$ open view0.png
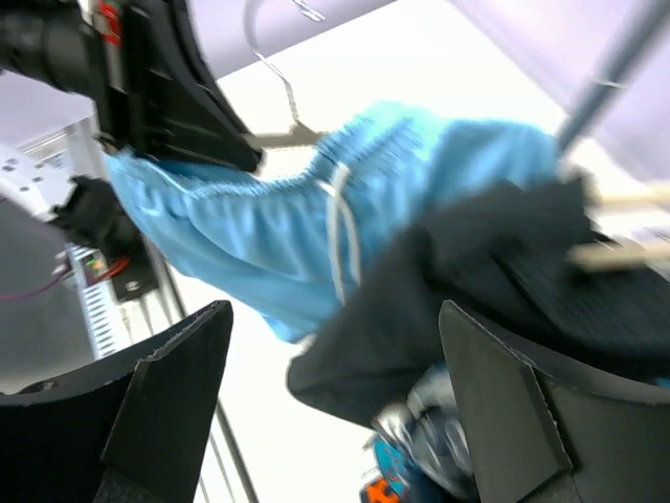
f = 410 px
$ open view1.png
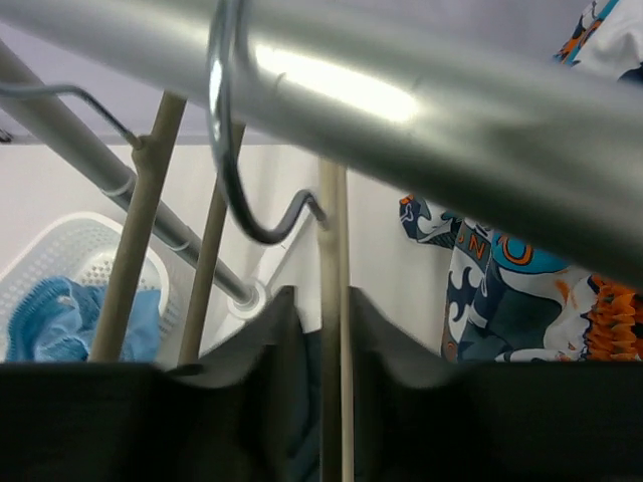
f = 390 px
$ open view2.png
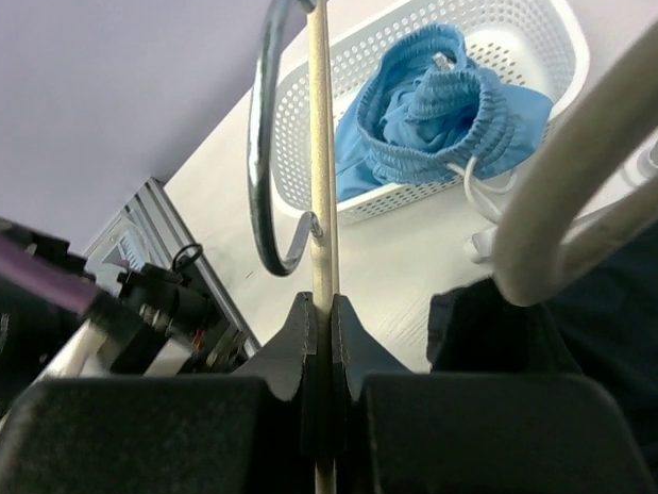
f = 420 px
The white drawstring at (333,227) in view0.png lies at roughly 0.31 metres from the camera.
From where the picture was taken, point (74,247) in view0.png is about 0.67 metres away.
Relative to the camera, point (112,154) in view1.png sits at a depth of 0.21 metres.
